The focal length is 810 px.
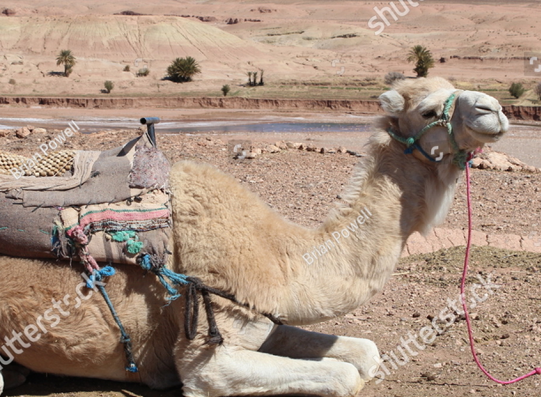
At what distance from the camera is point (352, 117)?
123ft

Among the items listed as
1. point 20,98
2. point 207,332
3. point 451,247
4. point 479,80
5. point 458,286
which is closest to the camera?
point 207,332

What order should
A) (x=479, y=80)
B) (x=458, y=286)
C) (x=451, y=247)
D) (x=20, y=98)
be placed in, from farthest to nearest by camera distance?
(x=479, y=80) → (x=20, y=98) → (x=451, y=247) → (x=458, y=286)

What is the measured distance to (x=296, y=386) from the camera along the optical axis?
17.0ft

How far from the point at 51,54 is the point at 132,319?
189ft

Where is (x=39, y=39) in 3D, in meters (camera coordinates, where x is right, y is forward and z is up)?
(-18.33, 63.52, 12.66)

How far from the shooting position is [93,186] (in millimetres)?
5155

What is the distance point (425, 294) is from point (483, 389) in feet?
6.94

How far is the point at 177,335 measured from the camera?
17.0 ft

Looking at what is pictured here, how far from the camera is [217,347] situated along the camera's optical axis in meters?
5.02

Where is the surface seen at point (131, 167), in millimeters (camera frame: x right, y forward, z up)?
(-903, 5233, 201)

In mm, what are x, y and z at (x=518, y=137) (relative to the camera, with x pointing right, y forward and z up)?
(9259, 30814, 2295)

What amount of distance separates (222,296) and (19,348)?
139cm

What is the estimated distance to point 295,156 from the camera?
1560 centimetres

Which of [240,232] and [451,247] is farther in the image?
[451,247]

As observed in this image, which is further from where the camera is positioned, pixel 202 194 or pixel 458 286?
pixel 458 286

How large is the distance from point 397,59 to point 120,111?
1137 inches

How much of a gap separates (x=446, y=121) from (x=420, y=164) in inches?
14.1

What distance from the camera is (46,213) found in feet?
16.5

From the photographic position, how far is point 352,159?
52.0 ft

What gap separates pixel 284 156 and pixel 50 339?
10675 millimetres

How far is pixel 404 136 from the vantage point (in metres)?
5.06

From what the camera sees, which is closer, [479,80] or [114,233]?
[114,233]
